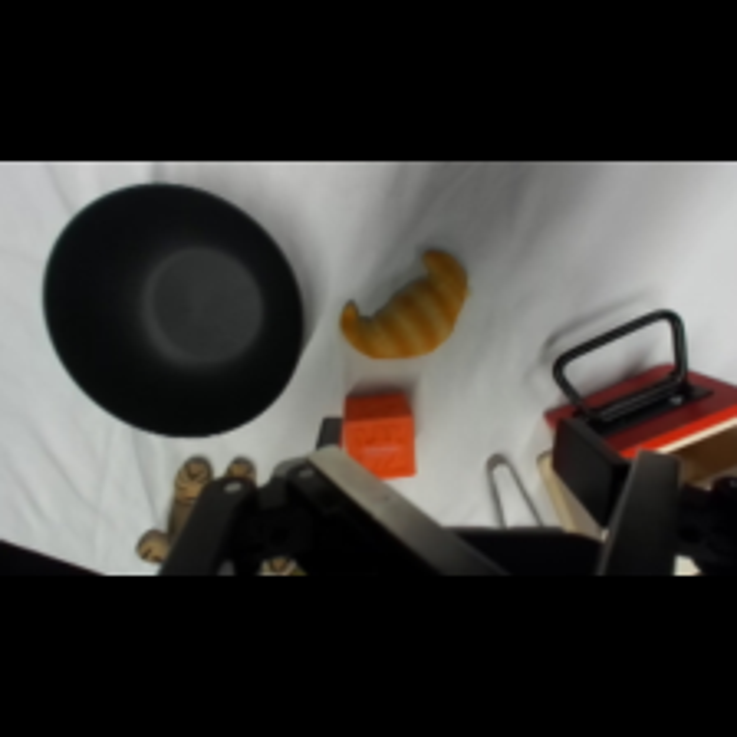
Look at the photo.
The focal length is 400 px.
From the camera's point of view, is the black bowl seen at (172, 307) more than 20 cm away? Format: JSON
Answer:
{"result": true}
Under 17 cm from the camera, point (422, 412)? Format: JSON
Answer:
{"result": false}
